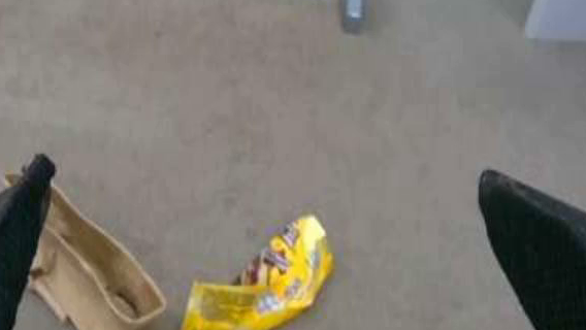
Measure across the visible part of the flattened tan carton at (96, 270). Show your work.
Real size ~ 9.8 cm
Opposite edges: (50, 309), (124, 248)
Size in pixels = sqrt((124 - 50)**2 + (309 - 248)**2) = 96 px
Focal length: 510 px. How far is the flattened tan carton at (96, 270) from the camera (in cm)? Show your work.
Depth = focal length * real size / size in pixels = 510 * 9.8 / 96 = 52.1 cm
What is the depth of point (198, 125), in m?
0.748
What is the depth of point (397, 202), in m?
0.681
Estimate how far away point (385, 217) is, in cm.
66.0
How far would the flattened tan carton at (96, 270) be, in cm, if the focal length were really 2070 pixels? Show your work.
Depth = focal length * real size / size in pixels = 2070 * 9.8 / 96 = 211.3 cm
